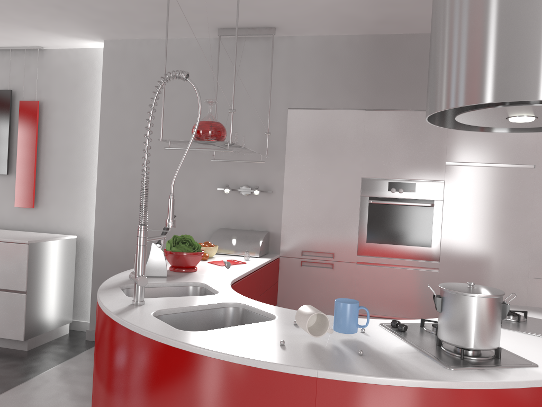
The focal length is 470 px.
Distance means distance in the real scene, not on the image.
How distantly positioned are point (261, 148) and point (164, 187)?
89 cm

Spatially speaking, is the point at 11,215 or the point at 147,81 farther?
the point at 11,215

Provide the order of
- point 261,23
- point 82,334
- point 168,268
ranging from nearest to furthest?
point 168,268 → point 261,23 → point 82,334

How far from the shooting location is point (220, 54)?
3819 mm

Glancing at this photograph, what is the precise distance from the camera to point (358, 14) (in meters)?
3.18

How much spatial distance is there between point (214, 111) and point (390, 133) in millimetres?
1414

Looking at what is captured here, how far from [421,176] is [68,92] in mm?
3238

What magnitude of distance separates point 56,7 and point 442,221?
3195 mm

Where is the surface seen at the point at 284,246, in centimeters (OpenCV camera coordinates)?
(11, 34, 371)

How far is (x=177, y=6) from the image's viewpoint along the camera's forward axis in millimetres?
3222

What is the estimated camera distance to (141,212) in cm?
183

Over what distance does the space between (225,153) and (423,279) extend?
1729mm

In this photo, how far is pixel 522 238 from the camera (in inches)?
131

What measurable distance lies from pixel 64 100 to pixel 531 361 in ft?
13.9

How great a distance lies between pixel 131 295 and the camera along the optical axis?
2235mm

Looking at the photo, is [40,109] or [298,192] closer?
[298,192]

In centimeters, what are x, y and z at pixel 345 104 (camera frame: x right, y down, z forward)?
(57, -76, 360)

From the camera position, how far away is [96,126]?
4300 millimetres

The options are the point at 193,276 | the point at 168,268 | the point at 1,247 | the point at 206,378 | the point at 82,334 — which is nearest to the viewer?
the point at 206,378

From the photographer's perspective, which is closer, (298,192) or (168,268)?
(168,268)

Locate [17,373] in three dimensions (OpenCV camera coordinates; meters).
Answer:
(-1.78, 1.19, 3.28)

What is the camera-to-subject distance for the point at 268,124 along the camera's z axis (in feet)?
11.6

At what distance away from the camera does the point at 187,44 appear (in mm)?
3882
